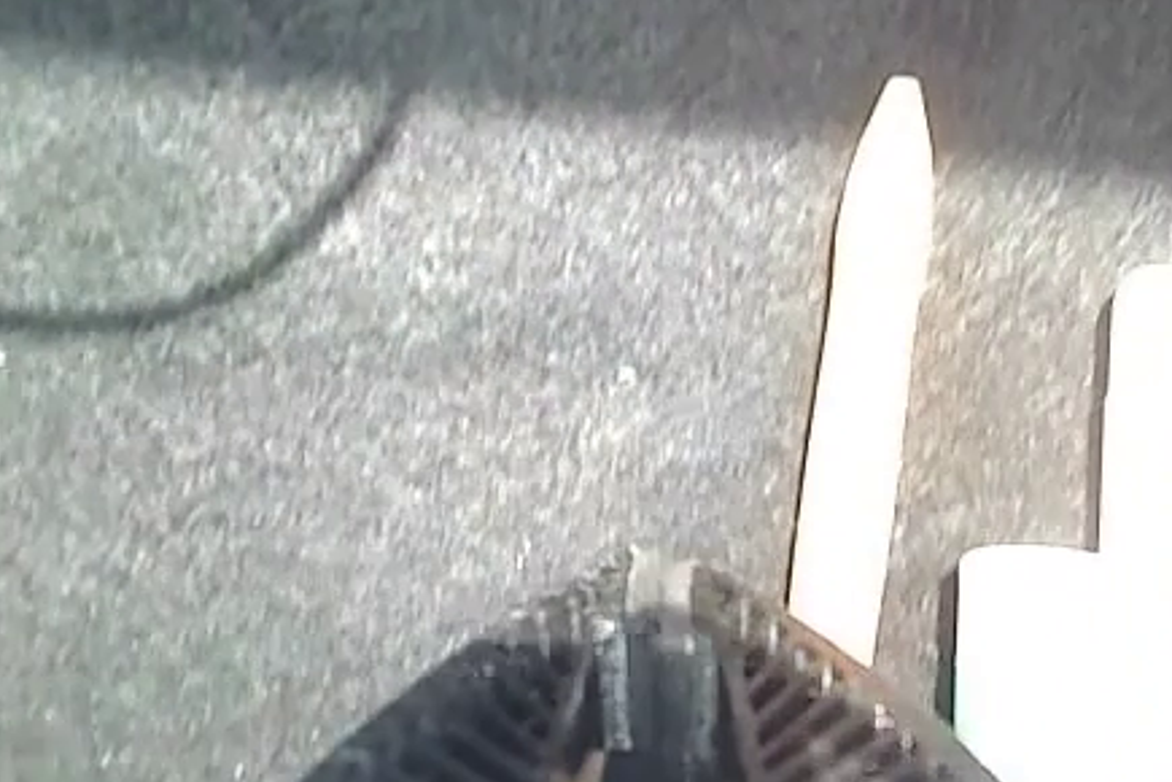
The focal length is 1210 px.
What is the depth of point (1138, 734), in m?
0.165
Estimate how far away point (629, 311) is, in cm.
16.0
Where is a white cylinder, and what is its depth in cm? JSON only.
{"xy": [1157, 419], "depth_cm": 16.6}
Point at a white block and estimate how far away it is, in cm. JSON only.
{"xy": [1070, 675], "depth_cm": 16.4}
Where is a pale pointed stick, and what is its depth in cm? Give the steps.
Pixel: (858, 389)
Edge pixels: (820, 360), (908, 372)
Apparent span = √((908 - 820)² + (372 - 360)²) = 89 px
Physical span ≈ 1.2 cm
Depth = focal length · physical span / apparent span = 1210 · 1.2 / 89 = 16.3 cm
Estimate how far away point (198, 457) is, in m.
0.156
